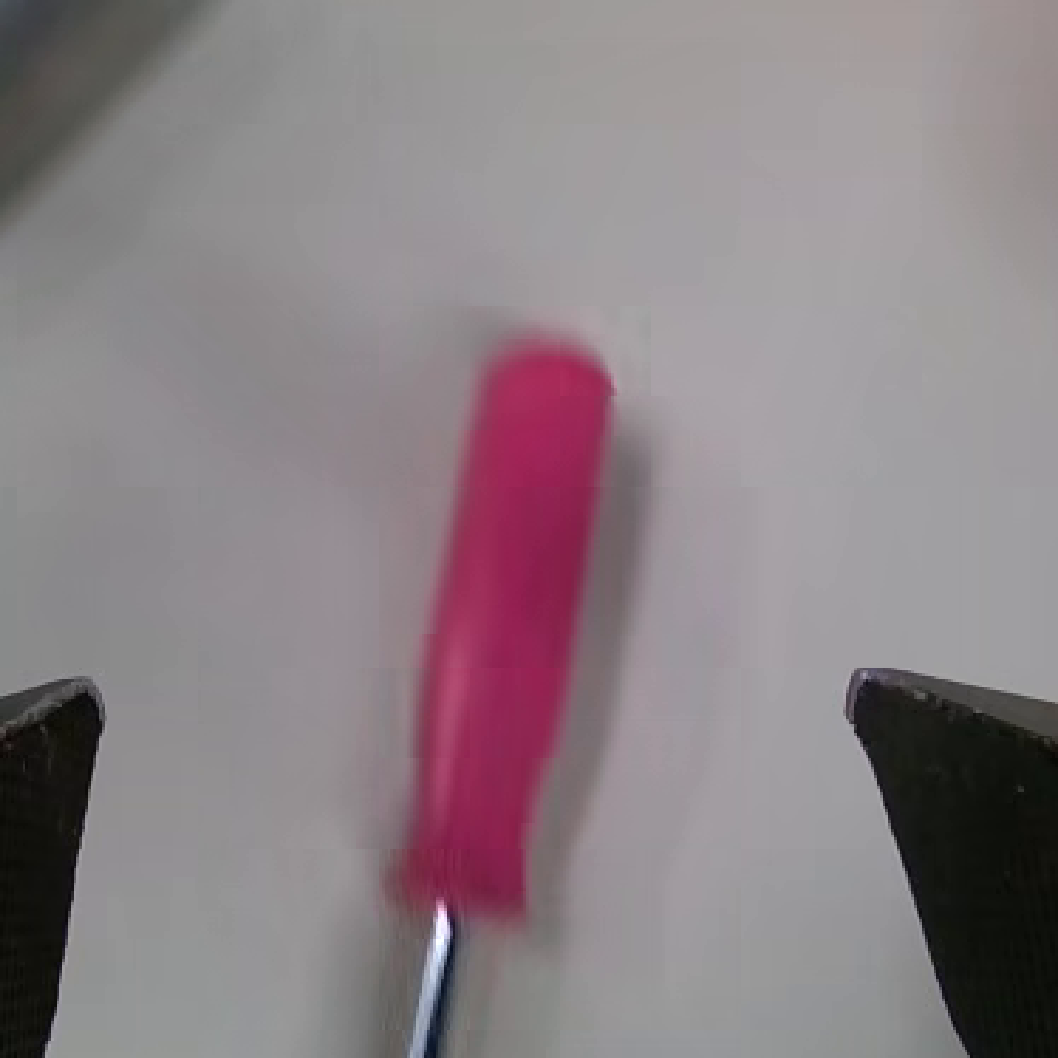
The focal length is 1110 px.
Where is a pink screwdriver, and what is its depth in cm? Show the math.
Position in the image: (513, 578)
Edges: (414, 812), (528, 833)
Size in the image = √((528 - 414)² + (833 - 812)²) = 116 px
True size ≈ 1.6 cm
Distance from the camera = focal length · true size / size in the image = 1110 · 1.6 / 116 = 15.3 cm
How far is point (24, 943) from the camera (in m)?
0.080
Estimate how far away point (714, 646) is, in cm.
17.2
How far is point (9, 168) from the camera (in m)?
0.183
